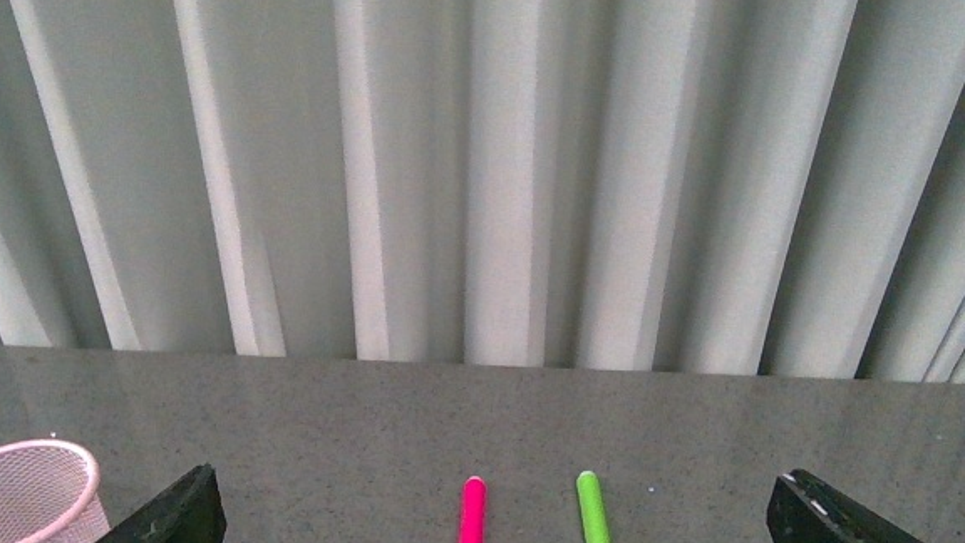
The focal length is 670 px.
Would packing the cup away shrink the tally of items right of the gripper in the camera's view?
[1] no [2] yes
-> [1]
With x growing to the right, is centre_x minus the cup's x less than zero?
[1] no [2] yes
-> [1]
